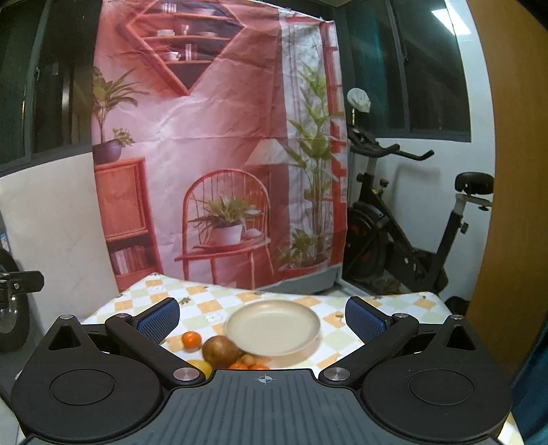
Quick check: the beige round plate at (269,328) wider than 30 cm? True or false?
false

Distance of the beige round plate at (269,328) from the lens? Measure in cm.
Roughly 53.9 cm from the viewpoint.

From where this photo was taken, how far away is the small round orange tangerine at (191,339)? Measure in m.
It's roughly 0.475 m from the lens.

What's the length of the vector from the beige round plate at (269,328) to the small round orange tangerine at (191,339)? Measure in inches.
It's about 6.7 in.

